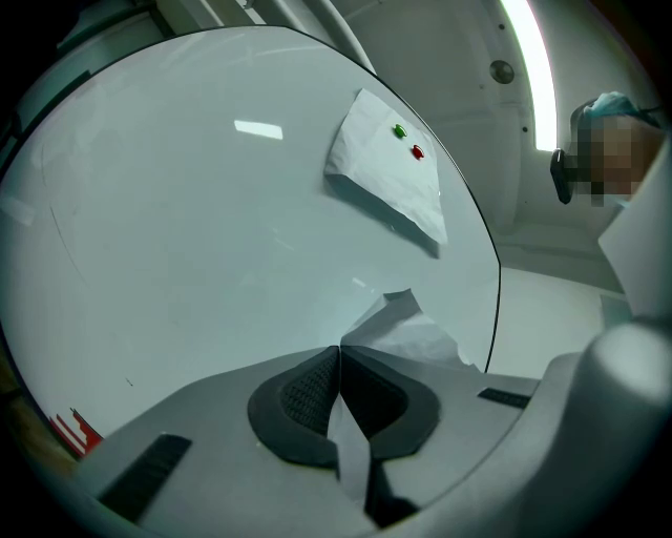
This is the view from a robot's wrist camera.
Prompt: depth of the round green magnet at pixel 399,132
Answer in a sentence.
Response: From the viewpoint of this photo, the round green magnet at pixel 399,132 is 22.6 cm away.

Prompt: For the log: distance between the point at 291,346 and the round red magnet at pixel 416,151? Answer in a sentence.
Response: The point at 291,346 and the round red magnet at pixel 416,151 sit about 35.6 cm from each other.

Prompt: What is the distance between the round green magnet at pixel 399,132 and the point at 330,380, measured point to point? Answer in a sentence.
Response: Between the round green magnet at pixel 399,132 and the point at 330,380, the distance is 36.6 cm.

